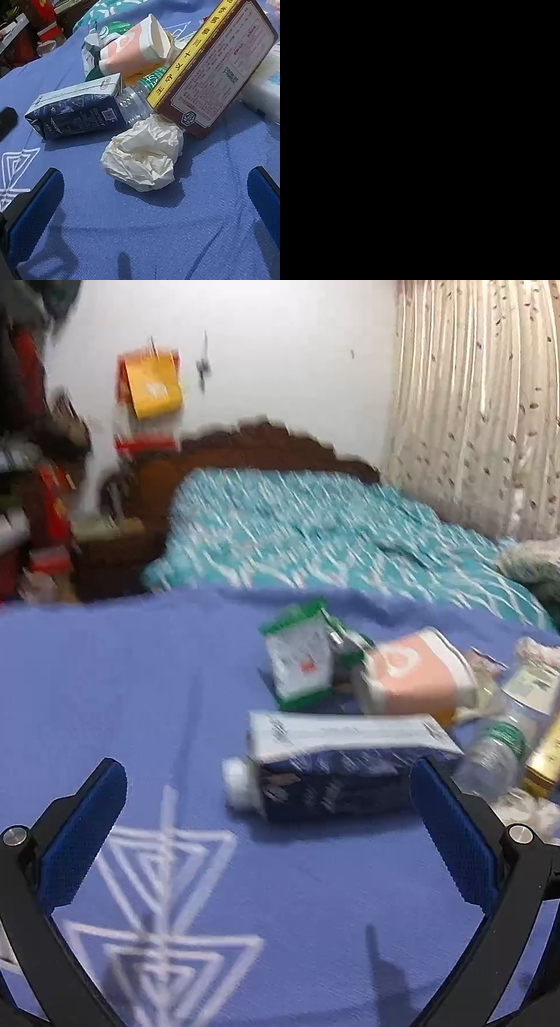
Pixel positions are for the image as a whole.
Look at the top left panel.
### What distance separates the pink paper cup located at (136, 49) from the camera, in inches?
9.9 in

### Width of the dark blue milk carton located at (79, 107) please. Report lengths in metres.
0.056 m

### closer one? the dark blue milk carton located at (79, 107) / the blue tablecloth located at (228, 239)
the blue tablecloth

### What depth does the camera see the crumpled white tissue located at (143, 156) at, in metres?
0.162 m

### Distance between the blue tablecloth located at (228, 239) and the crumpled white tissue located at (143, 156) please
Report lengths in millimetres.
87 mm

